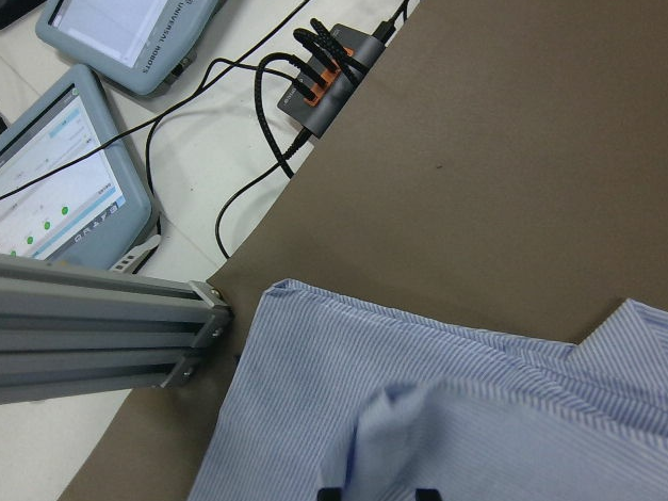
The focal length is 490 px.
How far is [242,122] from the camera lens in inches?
19.15

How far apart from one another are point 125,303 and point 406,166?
0.590 feet

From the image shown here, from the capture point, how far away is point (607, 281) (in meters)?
0.26

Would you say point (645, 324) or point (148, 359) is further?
point (148, 359)

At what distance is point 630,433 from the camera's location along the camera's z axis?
0.778 feet

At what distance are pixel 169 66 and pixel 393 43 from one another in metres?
0.27

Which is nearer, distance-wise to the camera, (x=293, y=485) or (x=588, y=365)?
(x=588, y=365)

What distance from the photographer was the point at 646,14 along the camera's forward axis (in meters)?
0.27

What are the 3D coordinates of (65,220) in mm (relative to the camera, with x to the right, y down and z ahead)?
(-279, -32, 513)

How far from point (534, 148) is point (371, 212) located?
10.2 cm

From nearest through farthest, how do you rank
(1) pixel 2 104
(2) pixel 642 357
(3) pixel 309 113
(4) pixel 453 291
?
(2) pixel 642 357
(4) pixel 453 291
(3) pixel 309 113
(1) pixel 2 104

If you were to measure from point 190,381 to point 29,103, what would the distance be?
479mm

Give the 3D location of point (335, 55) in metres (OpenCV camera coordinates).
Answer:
(0.001, -0.142, 0.360)

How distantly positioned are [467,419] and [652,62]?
21.8 centimetres

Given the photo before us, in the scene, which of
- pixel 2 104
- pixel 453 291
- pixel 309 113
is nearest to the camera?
pixel 453 291

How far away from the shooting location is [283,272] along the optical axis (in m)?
0.33

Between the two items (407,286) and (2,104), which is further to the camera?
(2,104)

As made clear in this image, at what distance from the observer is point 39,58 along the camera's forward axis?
61.9 cm

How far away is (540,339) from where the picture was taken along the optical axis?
0.26m

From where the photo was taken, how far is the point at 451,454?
260 millimetres

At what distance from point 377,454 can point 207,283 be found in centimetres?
15.5

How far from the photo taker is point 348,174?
32.1cm

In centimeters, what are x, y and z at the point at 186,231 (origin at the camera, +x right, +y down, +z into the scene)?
(-14.6, -1.9, 49.0)
